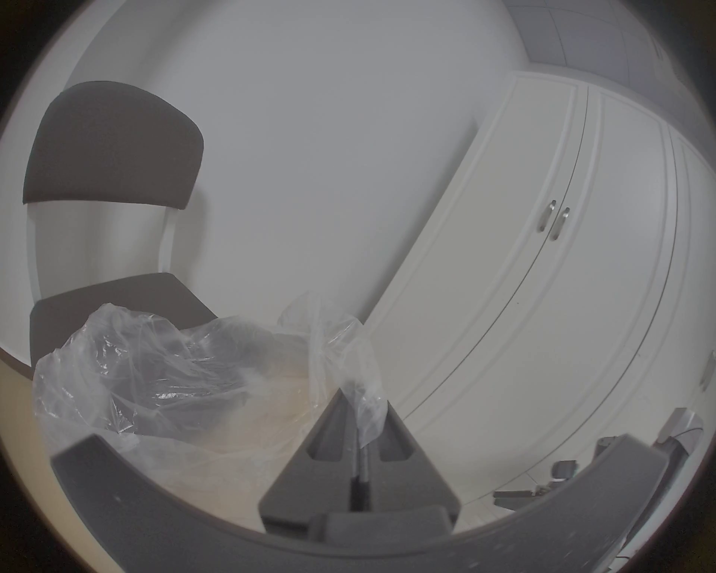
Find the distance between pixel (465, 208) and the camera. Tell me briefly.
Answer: 59.4 centimetres from the camera.
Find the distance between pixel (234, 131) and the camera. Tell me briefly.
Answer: 38.0 centimetres from the camera.
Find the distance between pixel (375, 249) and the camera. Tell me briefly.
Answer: 91.3 centimetres from the camera.
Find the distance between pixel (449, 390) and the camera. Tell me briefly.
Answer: 53.6 centimetres from the camera.
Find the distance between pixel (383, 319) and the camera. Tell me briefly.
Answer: 77.9 centimetres from the camera.
